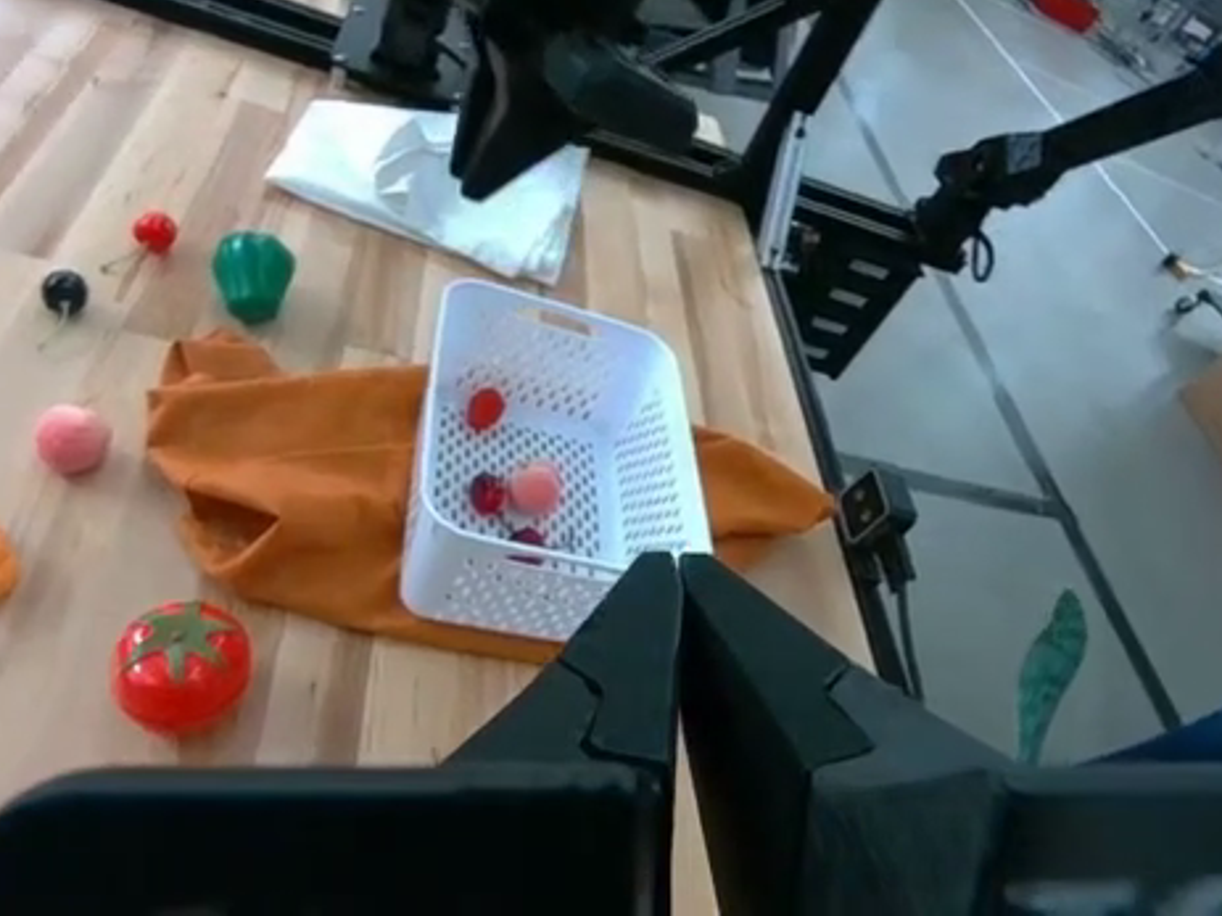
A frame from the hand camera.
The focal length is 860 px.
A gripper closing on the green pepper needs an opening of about 4.5 cm.
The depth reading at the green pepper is 52.4 cm.
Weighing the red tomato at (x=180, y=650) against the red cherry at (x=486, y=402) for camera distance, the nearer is the red tomato.
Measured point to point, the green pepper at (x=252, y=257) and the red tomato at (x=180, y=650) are 27.0 cm apart.
